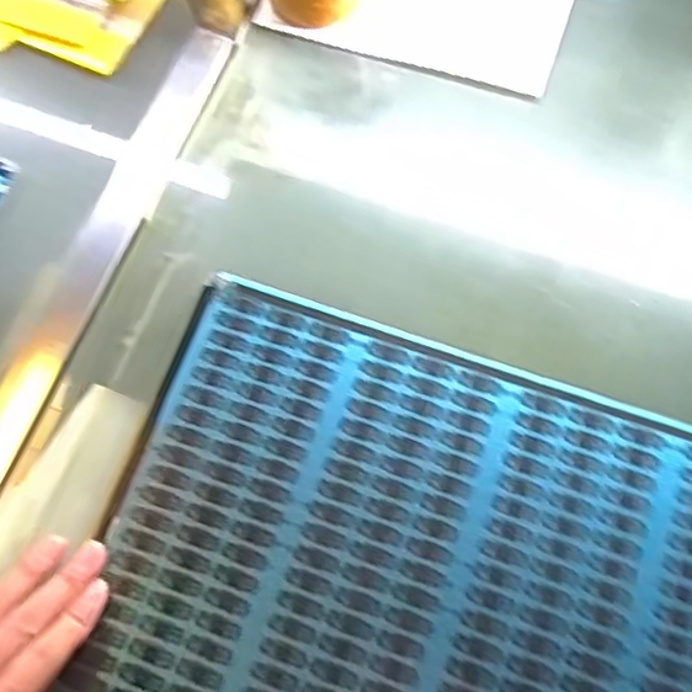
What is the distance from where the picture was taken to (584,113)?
1.696ft

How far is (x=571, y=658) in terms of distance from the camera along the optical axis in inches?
16.73

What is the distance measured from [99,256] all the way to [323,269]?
0.146 meters

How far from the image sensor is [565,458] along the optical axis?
449 mm

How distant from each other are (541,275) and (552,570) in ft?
0.568

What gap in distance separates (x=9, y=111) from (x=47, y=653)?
1.219 ft

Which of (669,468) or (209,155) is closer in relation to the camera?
(669,468)

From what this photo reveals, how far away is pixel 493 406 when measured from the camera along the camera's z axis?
18.03 inches

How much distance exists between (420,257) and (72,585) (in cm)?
27.4

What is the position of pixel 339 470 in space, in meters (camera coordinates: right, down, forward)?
(-0.004, 0.069, 0.457)

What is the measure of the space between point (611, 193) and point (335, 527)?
277mm

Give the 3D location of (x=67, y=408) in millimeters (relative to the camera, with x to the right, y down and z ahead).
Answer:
(-169, 36, 486)

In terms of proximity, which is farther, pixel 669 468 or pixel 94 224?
pixel 94 224

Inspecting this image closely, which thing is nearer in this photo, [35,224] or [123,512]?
[123,512]

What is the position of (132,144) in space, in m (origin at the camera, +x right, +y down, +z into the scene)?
(-0.147, -0.139, 0.525)

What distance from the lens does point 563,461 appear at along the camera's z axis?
0.448 meters

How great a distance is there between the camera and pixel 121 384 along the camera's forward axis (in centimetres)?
49.5

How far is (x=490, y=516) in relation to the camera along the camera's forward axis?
44.3cm

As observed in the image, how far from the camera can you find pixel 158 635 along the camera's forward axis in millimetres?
446

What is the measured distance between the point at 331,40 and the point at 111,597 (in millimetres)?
385

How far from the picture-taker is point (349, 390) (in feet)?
1.535
